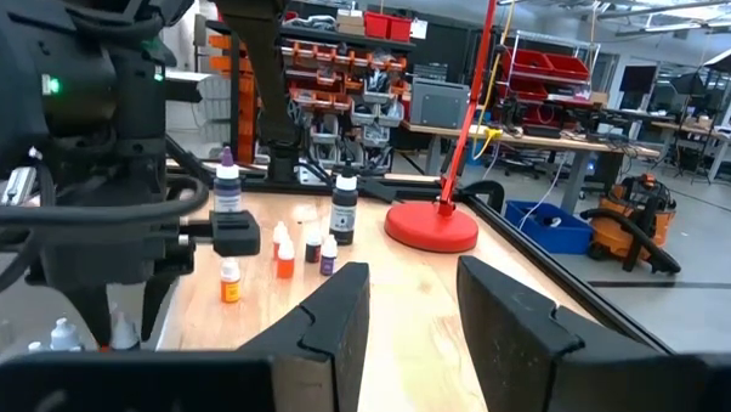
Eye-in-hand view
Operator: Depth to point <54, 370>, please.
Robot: 35 millimetres.
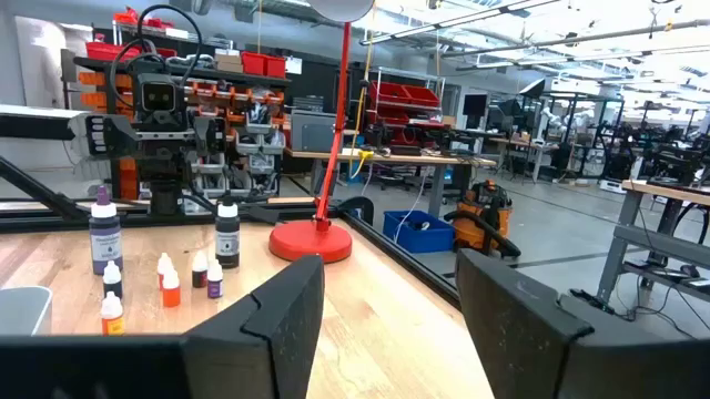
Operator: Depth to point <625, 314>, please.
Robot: 2540 millimetres.
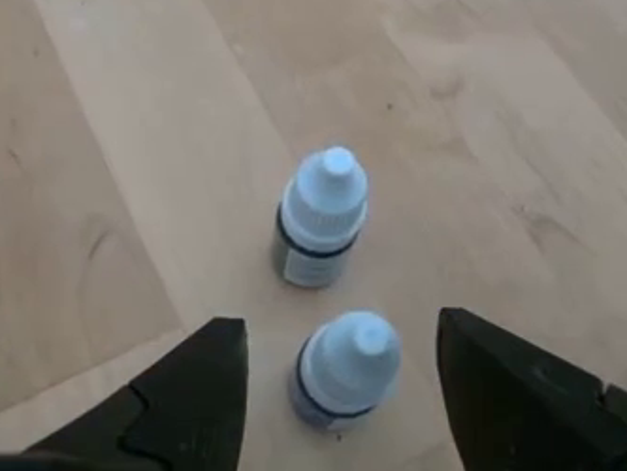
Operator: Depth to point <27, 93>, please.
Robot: 162 millimetres.
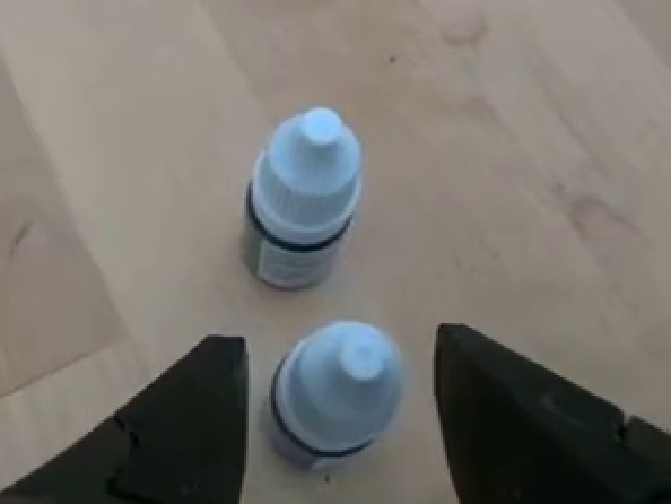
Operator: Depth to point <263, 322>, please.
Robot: 137 millimetres.
